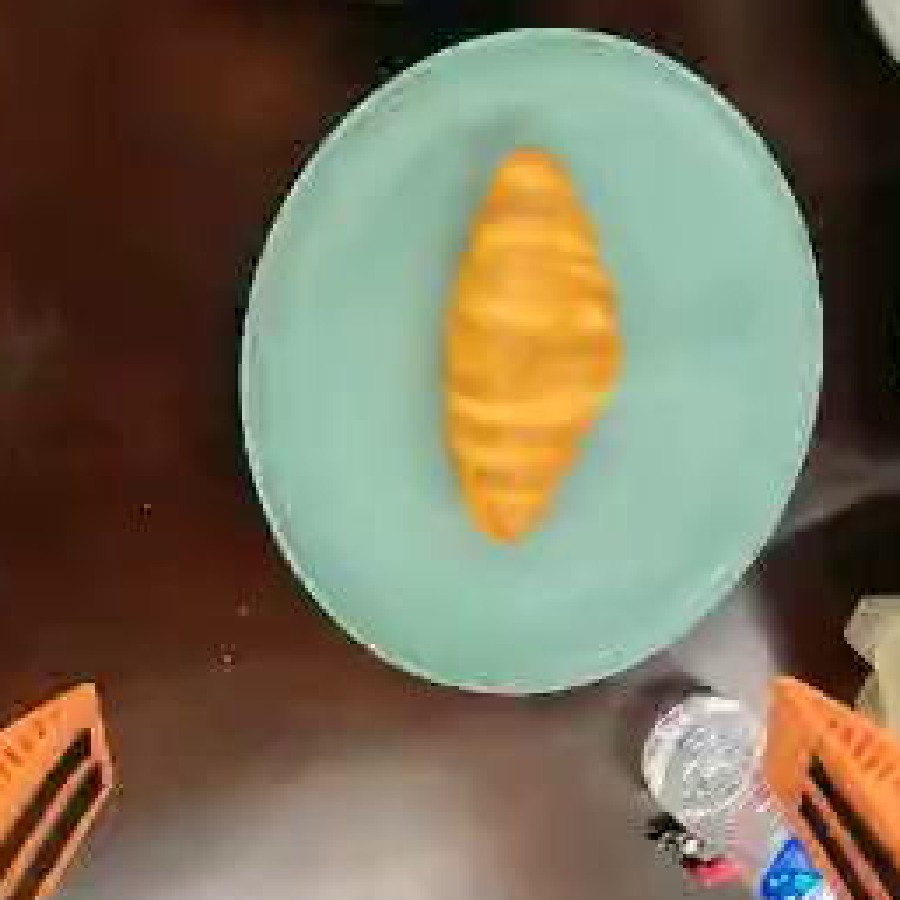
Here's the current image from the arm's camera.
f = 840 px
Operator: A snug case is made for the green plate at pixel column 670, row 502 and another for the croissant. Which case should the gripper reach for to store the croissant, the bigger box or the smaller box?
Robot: The smaller box
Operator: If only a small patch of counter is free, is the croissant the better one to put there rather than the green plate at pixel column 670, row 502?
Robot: Yes
